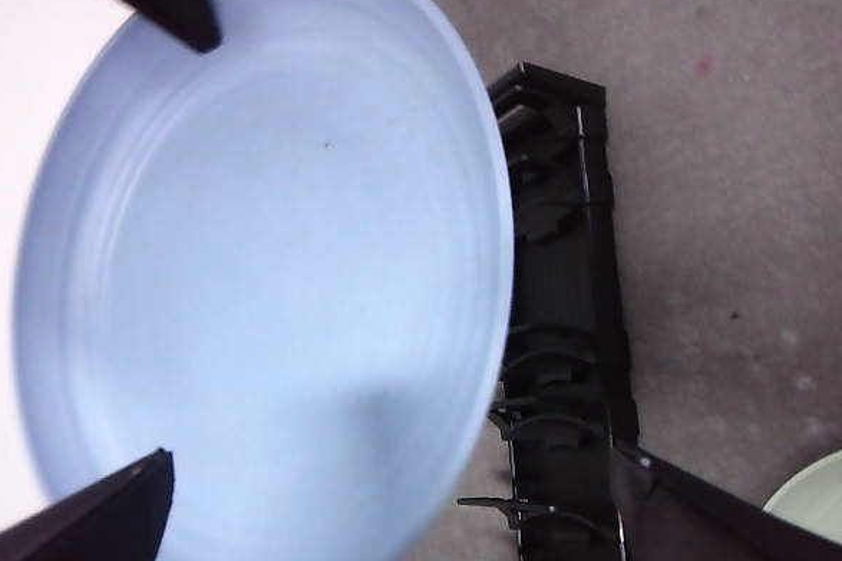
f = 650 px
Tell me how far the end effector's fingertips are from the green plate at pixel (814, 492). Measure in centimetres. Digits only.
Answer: 29.1
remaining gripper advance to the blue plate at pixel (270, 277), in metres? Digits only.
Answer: 0.104
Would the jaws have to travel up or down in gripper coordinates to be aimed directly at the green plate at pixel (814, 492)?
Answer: down
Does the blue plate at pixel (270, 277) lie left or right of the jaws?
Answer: left
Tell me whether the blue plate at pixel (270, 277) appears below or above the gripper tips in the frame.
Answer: above
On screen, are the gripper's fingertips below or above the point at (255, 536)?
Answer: above
